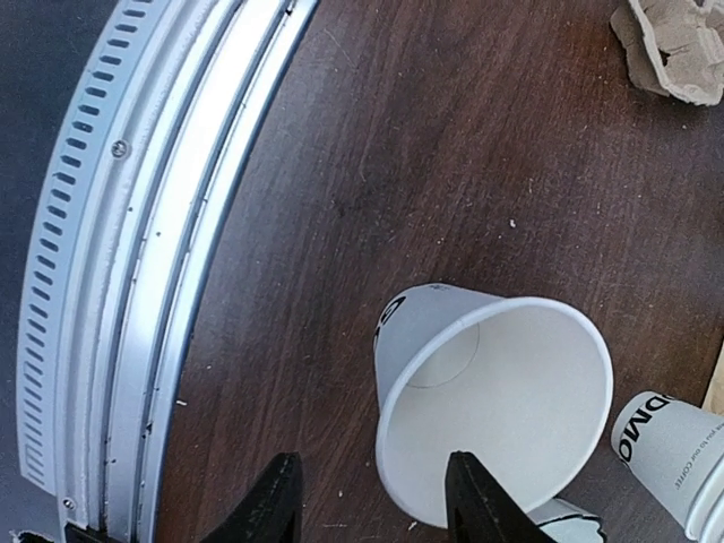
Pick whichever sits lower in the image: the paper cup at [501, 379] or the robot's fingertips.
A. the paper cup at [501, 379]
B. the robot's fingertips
B.
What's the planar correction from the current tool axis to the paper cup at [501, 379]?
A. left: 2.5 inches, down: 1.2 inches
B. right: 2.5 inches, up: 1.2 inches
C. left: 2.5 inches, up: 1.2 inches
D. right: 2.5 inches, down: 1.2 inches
D.
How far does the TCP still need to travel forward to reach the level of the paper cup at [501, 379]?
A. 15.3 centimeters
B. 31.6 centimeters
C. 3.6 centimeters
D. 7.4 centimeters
D.
